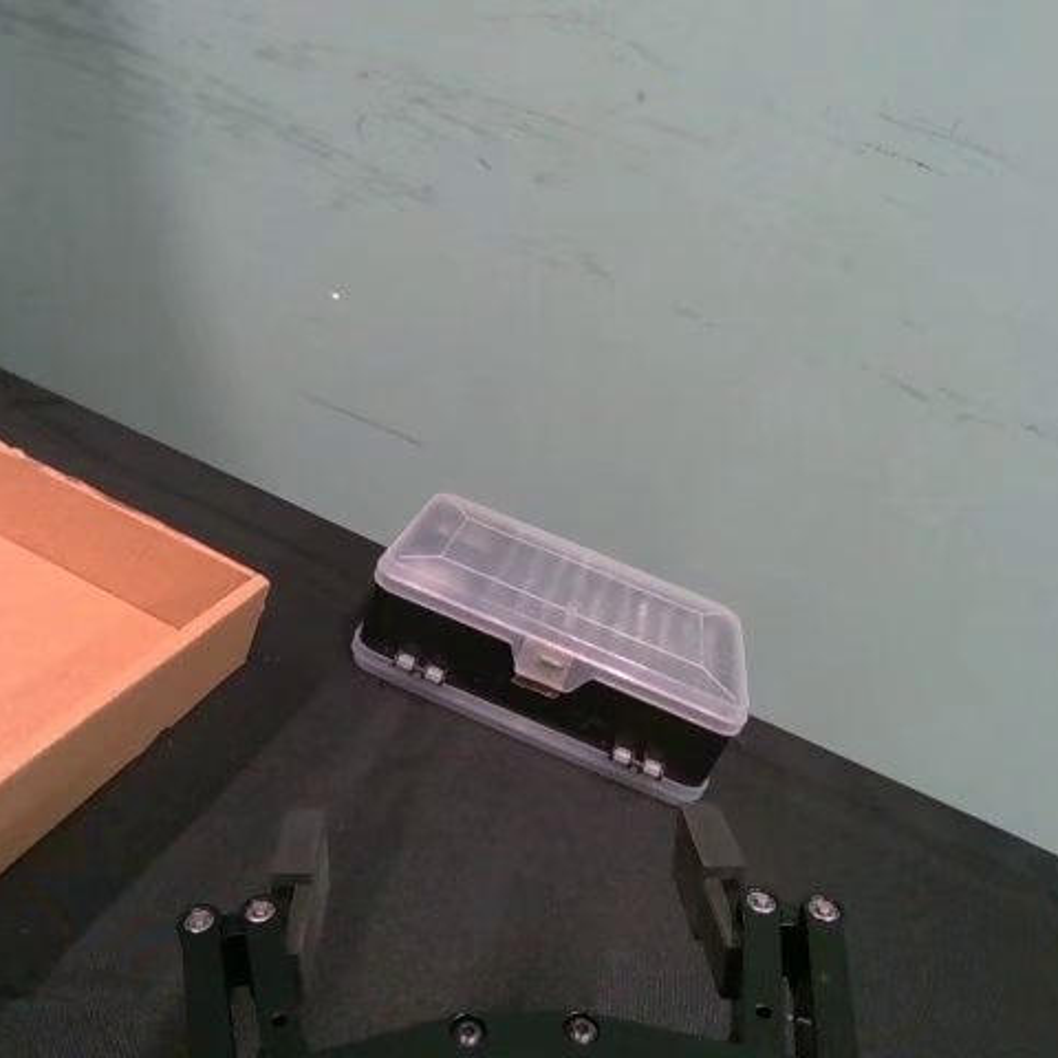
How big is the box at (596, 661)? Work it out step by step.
Actual size ≈ 15.3 cm
Endpoints: (376, 567), (743, 725)
Size in the image = √((743 − 376)² + (725 − 567)²) = 400 px
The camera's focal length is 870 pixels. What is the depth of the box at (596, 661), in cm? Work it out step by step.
Depth = focal length × actual size / size in the image = 870 × 15.3 / 400 = 33.3 cm
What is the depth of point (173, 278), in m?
0.760
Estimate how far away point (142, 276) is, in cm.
77.0
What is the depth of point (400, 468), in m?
0.751
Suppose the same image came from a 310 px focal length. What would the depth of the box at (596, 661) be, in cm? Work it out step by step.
Depth = focal length × actual size / size in the image = 310 × 15.3 / 400 = 11.9 cm
